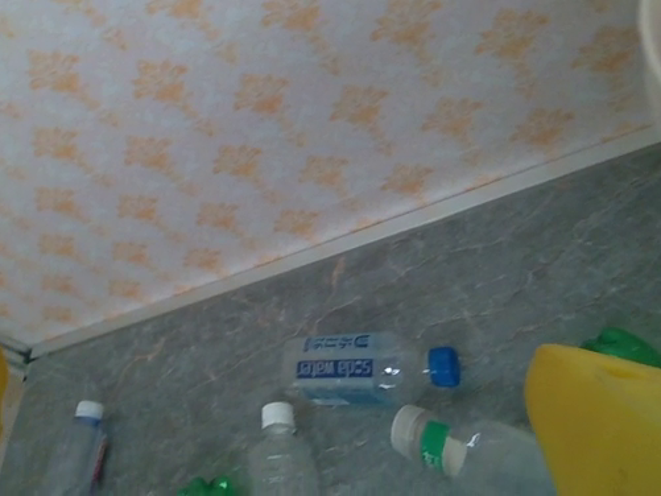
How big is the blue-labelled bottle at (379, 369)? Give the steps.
Actual size: about 16.1 cm
Edge pixels: (283, 369), (459, 369)
Apparent size = 459 - 283 = 176 px
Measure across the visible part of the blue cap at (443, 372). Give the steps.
Actual size: about 3.2 cm
Edge pixels: (443, 347), (443, 387)
Apparent size = 387 - 347 = 40 px
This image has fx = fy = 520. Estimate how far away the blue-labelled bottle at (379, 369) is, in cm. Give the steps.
Depth = focal length * actual size / apparent size = 520 * 16.1 / 176 = 47.6 cm
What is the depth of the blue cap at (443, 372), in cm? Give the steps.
Depth = focal length * actual size / apparent size = 520 * 3.2 / 40 = 41.6 cm
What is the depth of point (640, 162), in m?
0.476
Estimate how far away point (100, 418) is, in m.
0.640
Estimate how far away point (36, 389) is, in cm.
77.7
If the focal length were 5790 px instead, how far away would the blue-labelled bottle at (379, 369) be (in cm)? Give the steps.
Depth = focal length * actual size / apparent size = 5790 * 16.1 / 176 = 529.7 cm
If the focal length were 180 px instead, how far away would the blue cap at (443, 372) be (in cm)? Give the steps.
Depth = focal length * actual size / apparent size = 180 * 3.2 / 40 = 14.4 cm
